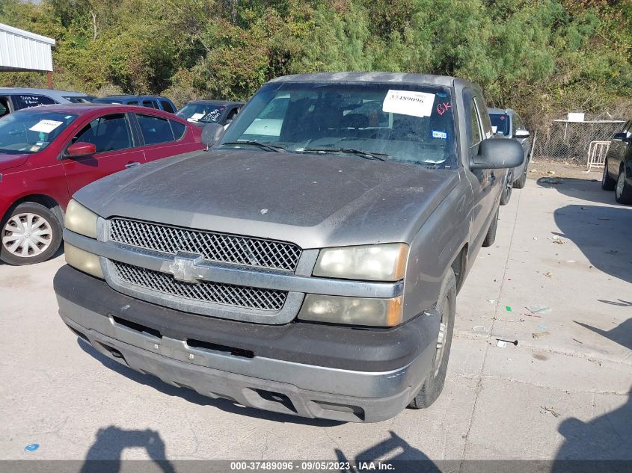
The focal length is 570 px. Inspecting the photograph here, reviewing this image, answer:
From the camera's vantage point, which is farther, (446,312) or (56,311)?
(56,311)

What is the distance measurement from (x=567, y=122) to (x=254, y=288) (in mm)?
16630

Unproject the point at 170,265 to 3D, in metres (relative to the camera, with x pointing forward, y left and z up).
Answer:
(2.81, 0.71, -0.14)

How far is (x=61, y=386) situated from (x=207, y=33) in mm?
23507

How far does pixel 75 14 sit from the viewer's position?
1549 inches

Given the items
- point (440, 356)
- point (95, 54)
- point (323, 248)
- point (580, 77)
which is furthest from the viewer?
point (95, 54)

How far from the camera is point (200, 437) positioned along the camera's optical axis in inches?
126

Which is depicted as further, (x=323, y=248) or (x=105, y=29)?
(x=105, y=29)

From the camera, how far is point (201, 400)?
357cm

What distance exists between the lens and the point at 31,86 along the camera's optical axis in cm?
3397

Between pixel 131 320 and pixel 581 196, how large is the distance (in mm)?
10889

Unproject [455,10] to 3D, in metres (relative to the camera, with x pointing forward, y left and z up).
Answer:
(19.25, -4.71, 7.64)

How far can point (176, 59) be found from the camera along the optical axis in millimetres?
29938

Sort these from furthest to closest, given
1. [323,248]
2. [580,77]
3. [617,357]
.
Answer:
[580,77] > [617,357] > [323,248]

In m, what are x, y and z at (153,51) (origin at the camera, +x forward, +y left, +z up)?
(30.89, 8.78, 10.03)

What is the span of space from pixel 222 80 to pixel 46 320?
69.0 feet

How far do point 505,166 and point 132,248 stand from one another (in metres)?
2.53

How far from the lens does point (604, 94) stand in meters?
20.0

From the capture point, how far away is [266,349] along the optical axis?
259 cm

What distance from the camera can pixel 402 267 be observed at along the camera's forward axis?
262cm

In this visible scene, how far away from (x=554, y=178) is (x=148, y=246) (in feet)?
43.4

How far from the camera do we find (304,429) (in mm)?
3309

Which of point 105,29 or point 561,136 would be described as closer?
point 561,136
